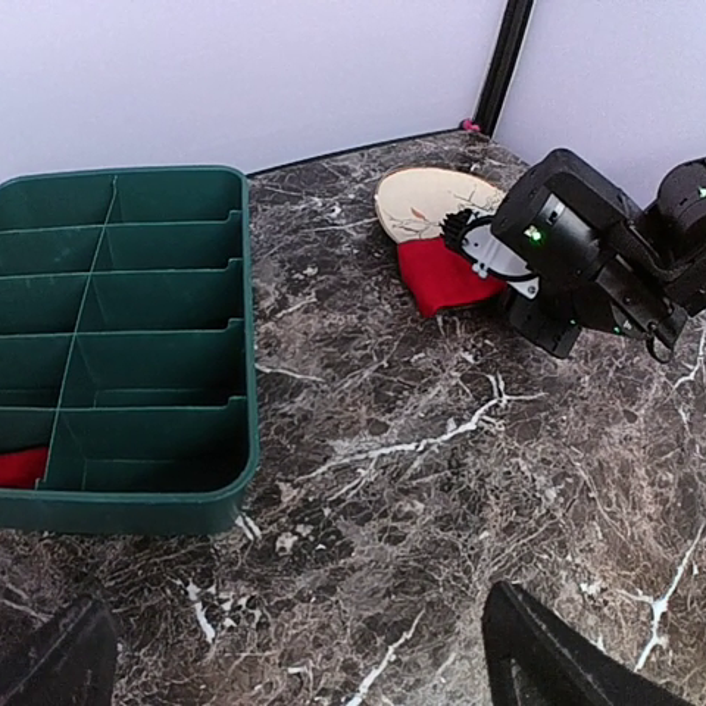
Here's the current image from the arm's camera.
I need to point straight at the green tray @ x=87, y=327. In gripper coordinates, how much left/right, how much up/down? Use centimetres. Left by 14.7 cm, down by 3.6 cm
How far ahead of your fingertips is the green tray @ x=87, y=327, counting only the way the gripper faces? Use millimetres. 259 mm
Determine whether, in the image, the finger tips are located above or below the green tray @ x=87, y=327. Below
